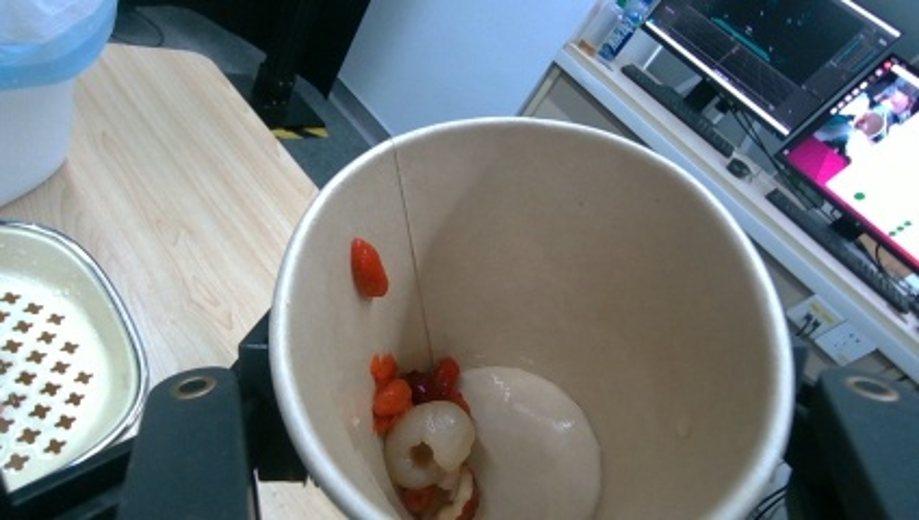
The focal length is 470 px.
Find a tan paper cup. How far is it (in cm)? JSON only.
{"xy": [575, 269], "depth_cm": 12.1}
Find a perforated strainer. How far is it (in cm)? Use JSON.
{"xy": [72, 356], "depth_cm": 23.1}
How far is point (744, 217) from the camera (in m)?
1.135
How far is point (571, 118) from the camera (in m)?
1.395
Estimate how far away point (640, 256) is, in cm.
9.9
